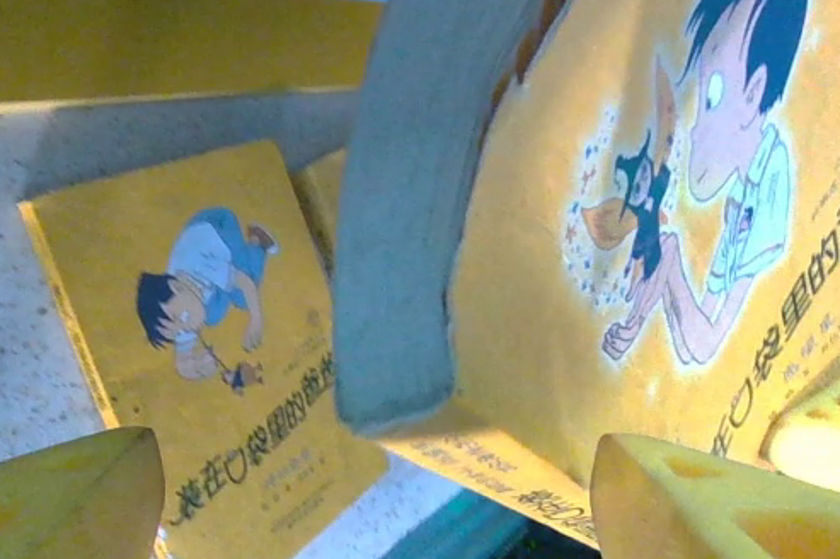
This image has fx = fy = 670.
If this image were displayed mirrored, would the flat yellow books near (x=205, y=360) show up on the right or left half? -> right
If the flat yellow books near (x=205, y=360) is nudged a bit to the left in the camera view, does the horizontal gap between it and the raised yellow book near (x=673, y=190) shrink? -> no
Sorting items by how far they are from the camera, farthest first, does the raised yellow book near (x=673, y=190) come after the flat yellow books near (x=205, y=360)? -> yes
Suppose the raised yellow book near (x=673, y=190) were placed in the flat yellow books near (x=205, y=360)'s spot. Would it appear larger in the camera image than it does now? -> no
